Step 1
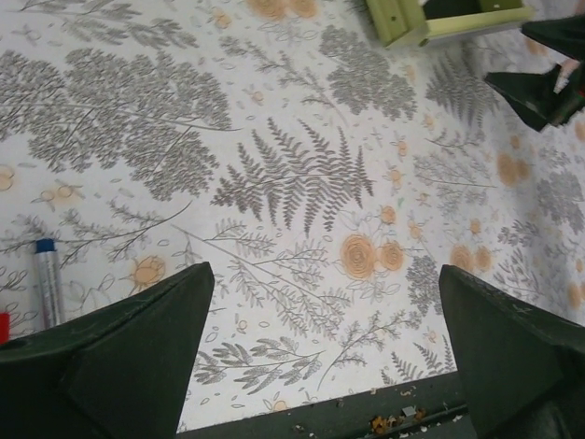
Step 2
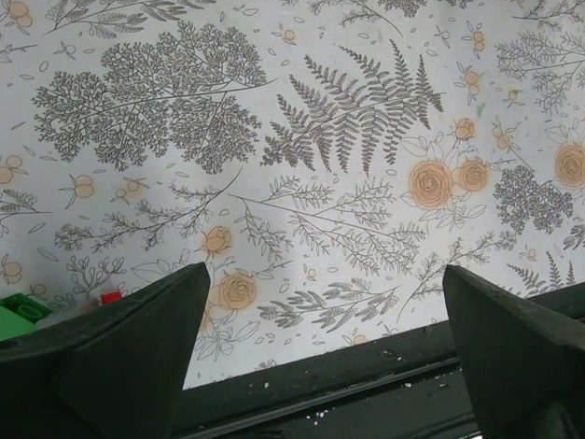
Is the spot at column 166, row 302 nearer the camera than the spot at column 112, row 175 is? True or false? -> True
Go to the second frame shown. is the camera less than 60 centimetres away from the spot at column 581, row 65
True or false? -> True
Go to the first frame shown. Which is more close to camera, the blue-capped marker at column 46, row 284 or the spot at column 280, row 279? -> The blue-capped marker at column 46, row 284
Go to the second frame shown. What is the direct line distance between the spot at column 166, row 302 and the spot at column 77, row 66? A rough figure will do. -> 23 centimetres
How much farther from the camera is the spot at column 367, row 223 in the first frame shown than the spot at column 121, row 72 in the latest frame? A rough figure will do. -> 8 centimetres
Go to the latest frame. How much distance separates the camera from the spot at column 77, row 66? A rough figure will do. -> 28 centimetres
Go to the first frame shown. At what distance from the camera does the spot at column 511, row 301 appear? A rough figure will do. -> 10 centimetres
